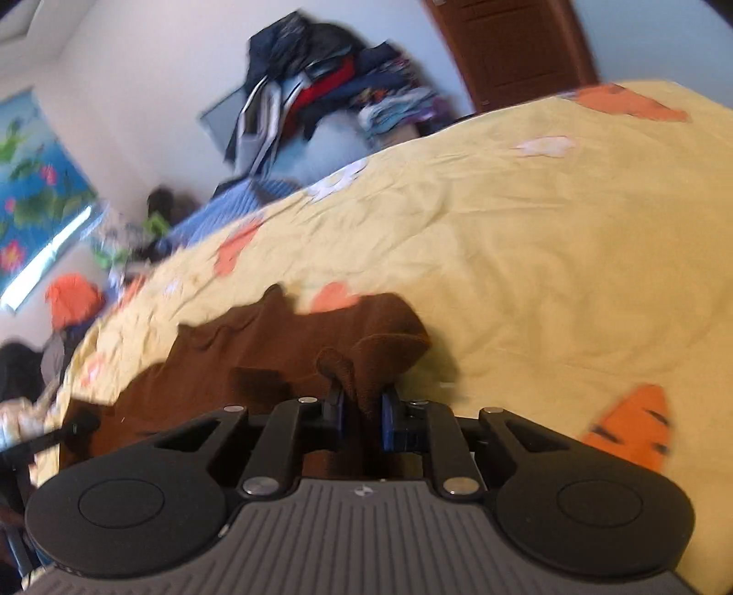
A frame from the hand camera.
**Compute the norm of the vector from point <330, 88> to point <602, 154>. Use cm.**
156.7 centimetres.

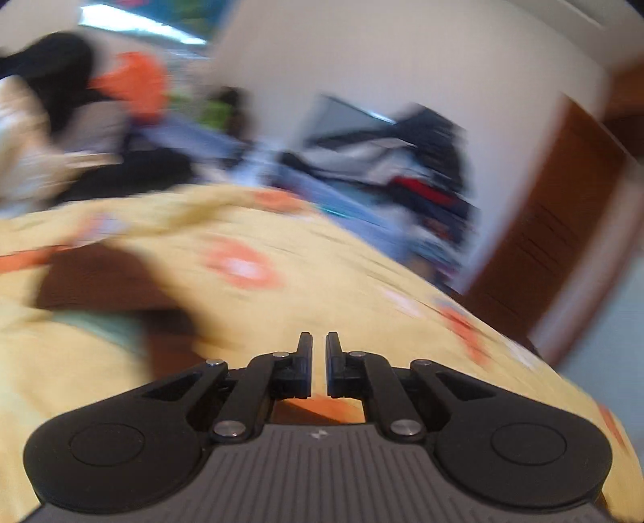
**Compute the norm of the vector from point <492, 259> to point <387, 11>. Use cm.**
214.6 centimetres.

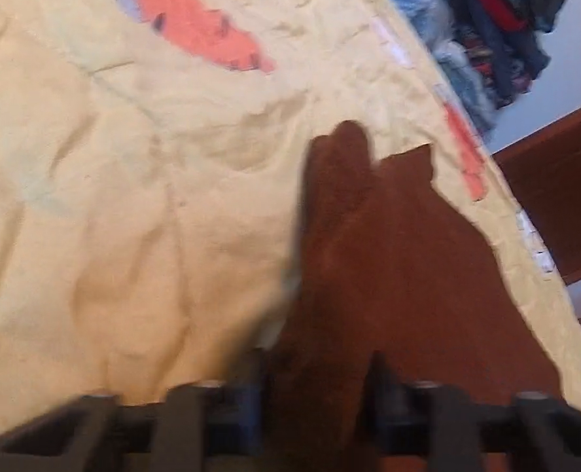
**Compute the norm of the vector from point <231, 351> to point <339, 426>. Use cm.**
3.9 centimetres.

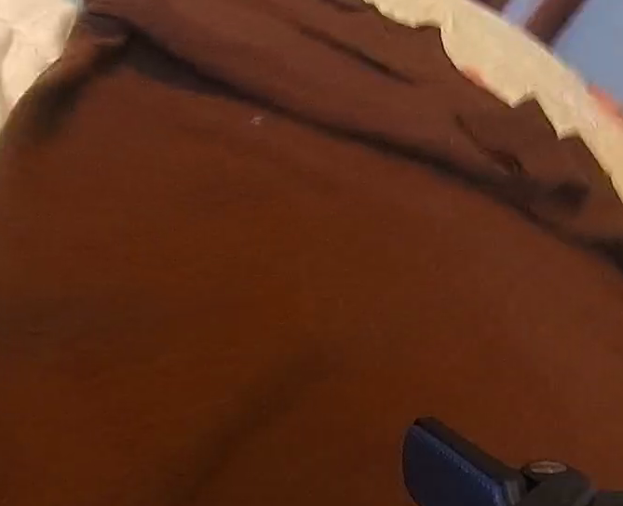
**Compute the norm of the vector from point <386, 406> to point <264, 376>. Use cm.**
4.4 centimetres.

